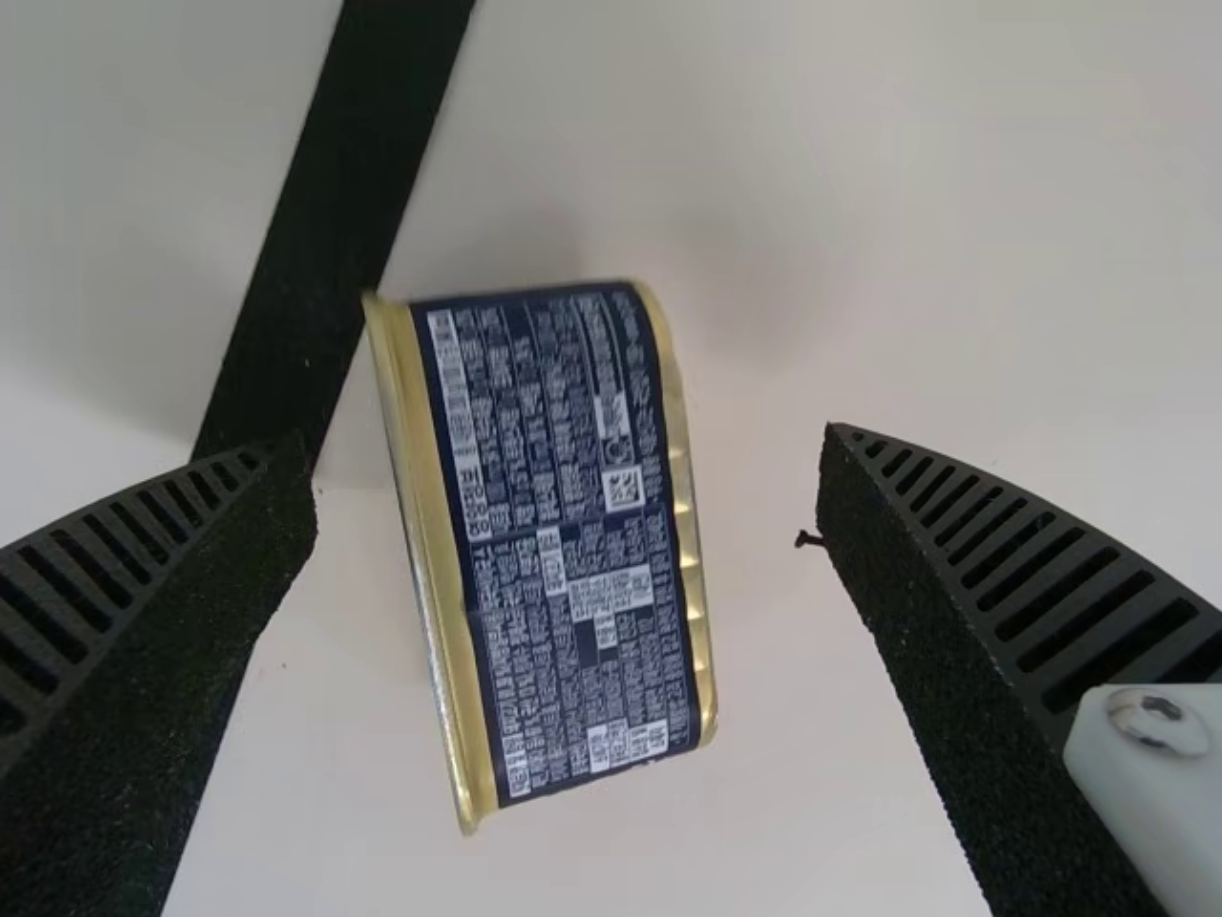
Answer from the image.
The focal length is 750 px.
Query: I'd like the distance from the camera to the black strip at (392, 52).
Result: 15.2 cm
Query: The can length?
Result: 8.4 cm
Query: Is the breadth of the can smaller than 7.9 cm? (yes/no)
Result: yes
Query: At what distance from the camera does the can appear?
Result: 12.0 cm
